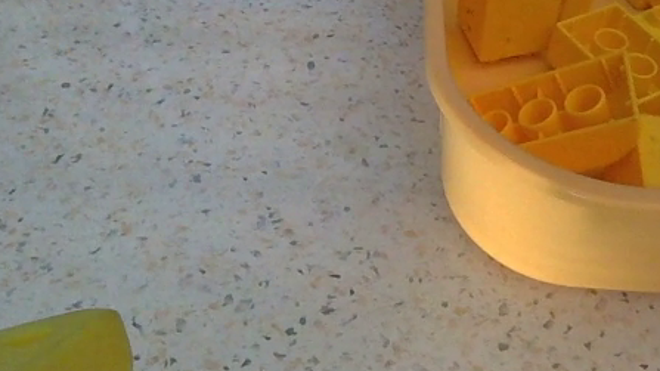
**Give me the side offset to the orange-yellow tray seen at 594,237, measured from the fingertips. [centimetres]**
My estimate is 4.5 centimetres right.

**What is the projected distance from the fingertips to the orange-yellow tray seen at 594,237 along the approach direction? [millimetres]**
Approximately 48 millimetres.

